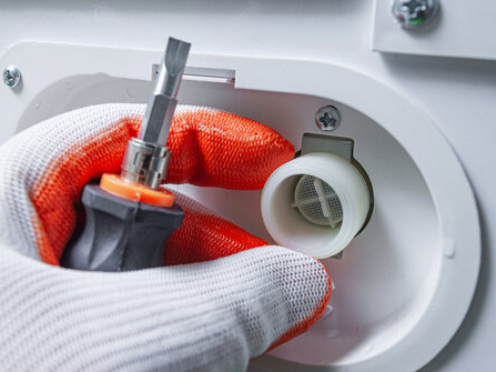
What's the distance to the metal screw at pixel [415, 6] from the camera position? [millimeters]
197 mm.
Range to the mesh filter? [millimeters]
246 mm.
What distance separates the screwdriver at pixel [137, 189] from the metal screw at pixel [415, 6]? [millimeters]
85 mm.
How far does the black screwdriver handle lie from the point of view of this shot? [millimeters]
195 mm.
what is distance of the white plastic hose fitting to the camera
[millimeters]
249 mm.
